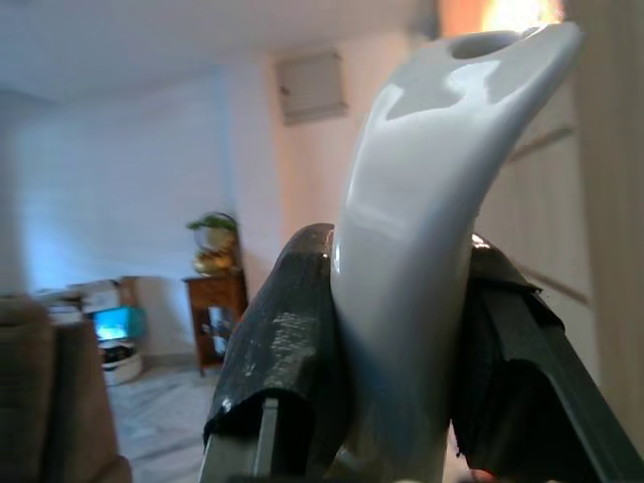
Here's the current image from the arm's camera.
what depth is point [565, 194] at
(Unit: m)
Looks like 0.89 m.
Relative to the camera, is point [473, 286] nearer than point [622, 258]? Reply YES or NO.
YES
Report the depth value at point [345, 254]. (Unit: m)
That's 0.06 m.
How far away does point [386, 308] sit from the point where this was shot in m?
Its depth is about 0.06 m.
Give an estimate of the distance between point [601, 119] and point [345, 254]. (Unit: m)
Just about 0.96 m.
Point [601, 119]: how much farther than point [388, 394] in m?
0.75 m behind.
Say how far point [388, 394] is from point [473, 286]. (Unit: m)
Somewhere around 0.02 m.
